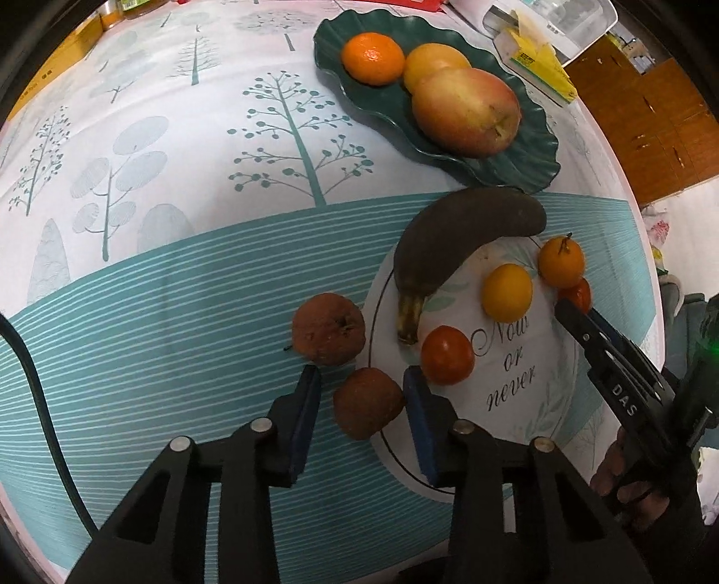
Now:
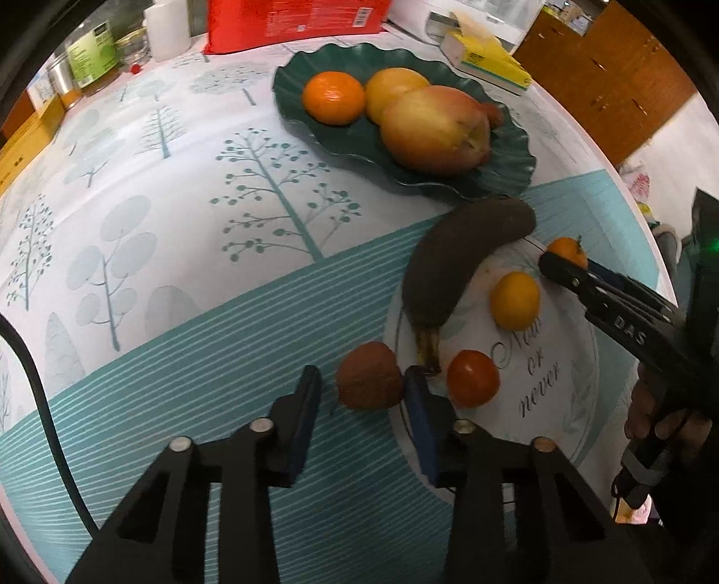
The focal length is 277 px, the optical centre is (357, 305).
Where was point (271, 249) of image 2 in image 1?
[276, 186]
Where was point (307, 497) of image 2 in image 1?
hidden
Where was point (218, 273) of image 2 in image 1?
[219, 200]
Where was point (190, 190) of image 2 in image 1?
[210, 118]
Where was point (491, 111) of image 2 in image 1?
[527, 110]
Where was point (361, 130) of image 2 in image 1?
[393, 95]
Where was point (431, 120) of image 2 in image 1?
[464, 98]
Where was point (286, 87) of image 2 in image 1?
[327, 39]
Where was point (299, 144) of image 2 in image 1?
[328, 95]
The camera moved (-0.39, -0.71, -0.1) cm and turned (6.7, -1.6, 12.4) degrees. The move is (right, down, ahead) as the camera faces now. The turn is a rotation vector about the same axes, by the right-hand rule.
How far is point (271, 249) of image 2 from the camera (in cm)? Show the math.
In image 1: (276, 186)
Lens distortion: too large to triangulate
Estimated depth ~ 14.2 cm
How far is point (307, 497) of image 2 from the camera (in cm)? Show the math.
In image 1: hidden, so can't triangulate
Estimated depth ~ 10.9 cm
